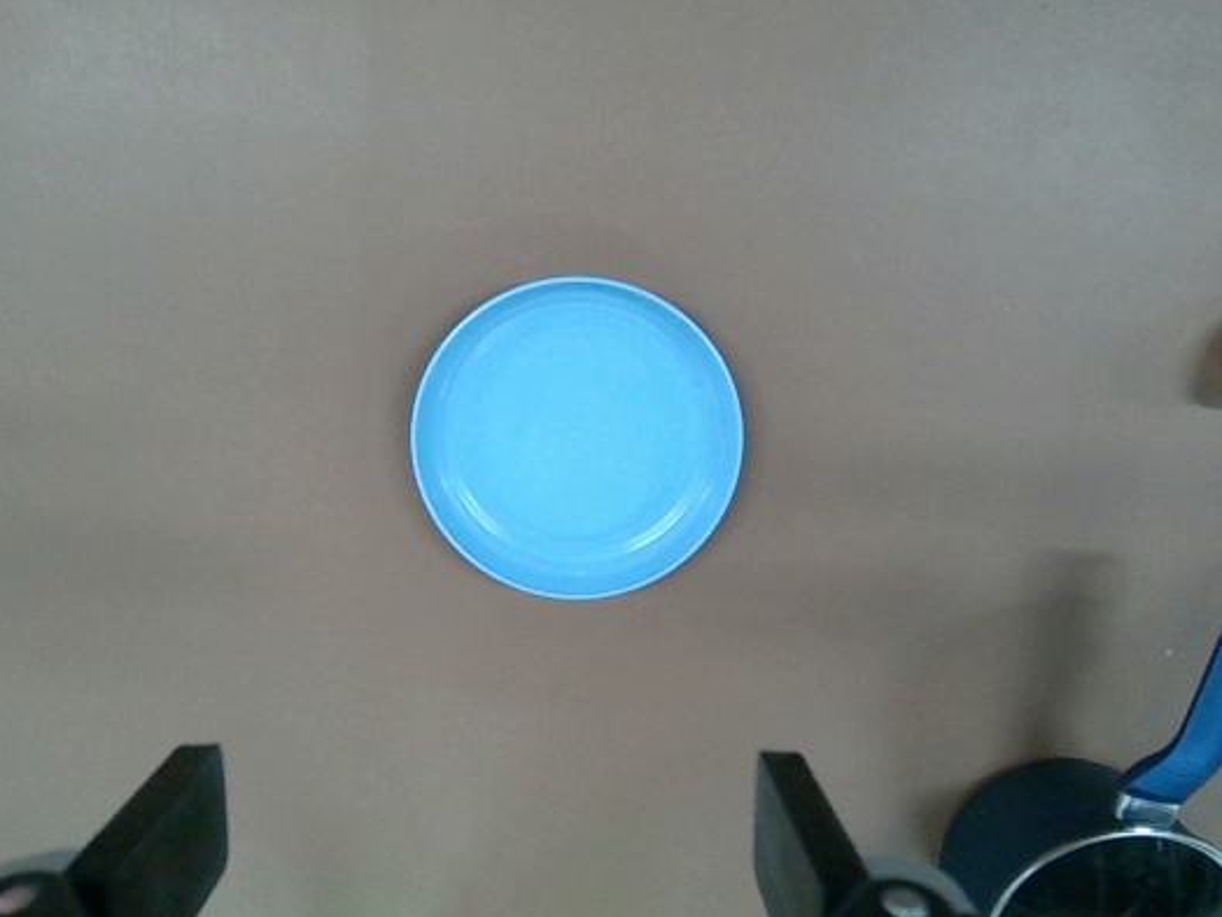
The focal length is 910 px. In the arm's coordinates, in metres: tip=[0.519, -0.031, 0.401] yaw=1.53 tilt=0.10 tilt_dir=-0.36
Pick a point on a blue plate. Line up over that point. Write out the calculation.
Blue plate: pixel (579, 437)
Spot straight below the gripper: (554, 403)
Offset right in the picture ≈ 0.016 m
Offset up in the picture ≈ -0.021 m
Picture right, in the arm's axes = (cos(yaw), sin(yaw)) = (cos(1.53), sin(1.53)) = (0.041, 0.999)
Picture up, in the arm's axes = (-sin(yaw), cos(yaw)) = (-0.999, 0.041)
Move = offset right × picture right + offset up × picture up = 0.016 × (0.041, 0.999) + (-0.021) × (-0.999, 0.041) = (0.022, 0.015) m
Target = tip + move = (0.519, -0.031) + (0.022, 0.015) = (0.541, -0.016) m
Distance to move = √(0.022² + 0.015²) = 0.027 m
Lined up already (within 0.02 m)? 0.027 ≥ 0.02, so no
